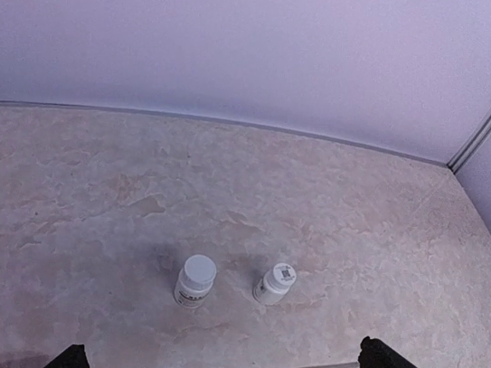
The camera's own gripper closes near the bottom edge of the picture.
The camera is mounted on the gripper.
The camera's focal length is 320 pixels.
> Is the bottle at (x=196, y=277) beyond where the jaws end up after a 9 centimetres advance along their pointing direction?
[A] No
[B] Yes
B
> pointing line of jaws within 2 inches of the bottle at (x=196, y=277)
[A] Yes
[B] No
B
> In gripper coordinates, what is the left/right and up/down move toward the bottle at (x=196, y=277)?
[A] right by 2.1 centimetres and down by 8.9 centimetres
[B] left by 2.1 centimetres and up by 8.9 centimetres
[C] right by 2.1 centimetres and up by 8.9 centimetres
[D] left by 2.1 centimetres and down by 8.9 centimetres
D
